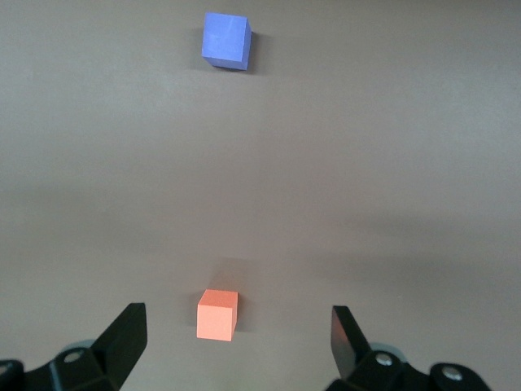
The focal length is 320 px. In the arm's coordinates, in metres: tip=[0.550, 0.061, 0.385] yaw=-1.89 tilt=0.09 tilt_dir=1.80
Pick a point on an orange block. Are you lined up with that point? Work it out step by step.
Orange block: at (217, 305)
Where the gripper would land: (272, 194)
Error right in the picture ≈ -0.093 m
Error up in the picture ≈ -0.186 m
Picture right, in the arm's axes = (cos(yaw), sin(yaw)) = (cos(-1.89), sin(-1.89)) = (-0.314, -0.949)
Picture up, in the arm's axes = (-sin(yaw), cos(yaw)) = (0.949, -0.314)
Move = error right · picture right + error up · picture up = -0.093 · (-0.314, -0.949) + (-0.186) · (0.949, -0.314) = (-0.147, 0.147) m
Target = tip + move = (0.550, 0.061) + (-0.147, 0.147) = (0.403, 0.208) m
Length of the move = √((-0.147)² + 0.147²) = 0.208 m
Lined up (within 0.02 m)? 0.208 ≥ 0.02, so no
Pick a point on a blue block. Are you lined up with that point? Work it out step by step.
Blue block: at (226, 36)
Where the gripper would land: (272, 194)
Error right in the picture ≈ -0.059 m
Error up in the picture ≈ 0.238 m
Picture right, in the arm's axes = (cos(yaw), sin(yaw)) = (cos(-1.89), sin(-1.89)) = (-0.314, -0.949)
Picture up, in the arm's axes = (-sin(yaw), cos(yaw)) = (0.949, -0.314)
Move = error right · picture right + error up · picture up = -0.059 · (-0.314, -0.949) + 0.238 · (0.949, -0.314) = (0.244, -0.019) m
Target = tip + move = (0.550, 0.061) + (0.244, -0.019) = (0.794, 0.042) m
Length of the move = √(0.244² + (-0.019)²) = 0.245 m
Lined up (within 0.02 m)? 0.245 ≥ 0.02, so no
